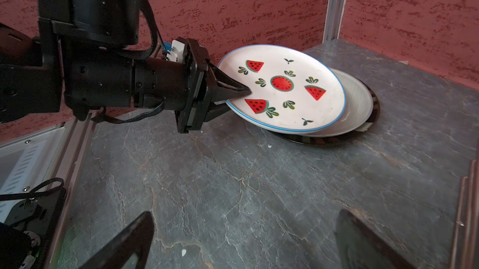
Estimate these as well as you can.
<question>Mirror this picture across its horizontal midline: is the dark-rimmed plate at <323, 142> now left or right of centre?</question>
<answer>Right</answer>
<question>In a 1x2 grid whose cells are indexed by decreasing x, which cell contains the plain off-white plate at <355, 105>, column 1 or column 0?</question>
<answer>Column 0</answer>
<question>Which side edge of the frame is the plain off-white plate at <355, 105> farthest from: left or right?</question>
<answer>Left</answer>
